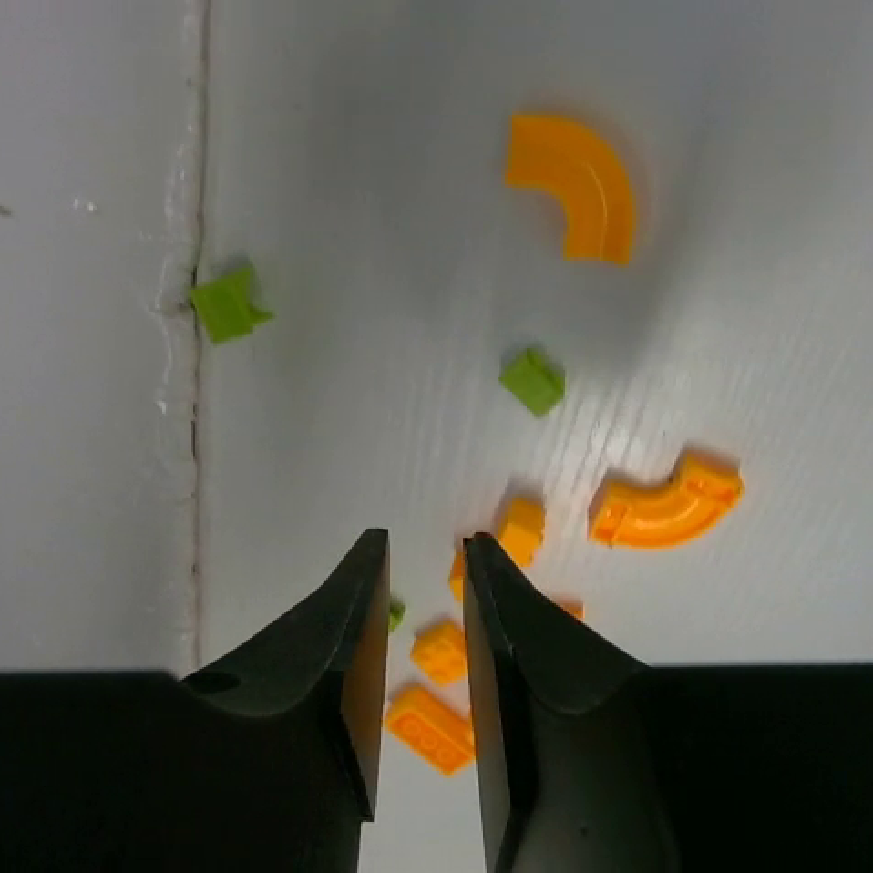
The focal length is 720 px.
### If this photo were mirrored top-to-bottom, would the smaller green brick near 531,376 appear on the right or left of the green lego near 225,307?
Right

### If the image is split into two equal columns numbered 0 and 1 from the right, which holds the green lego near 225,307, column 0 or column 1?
Column 1

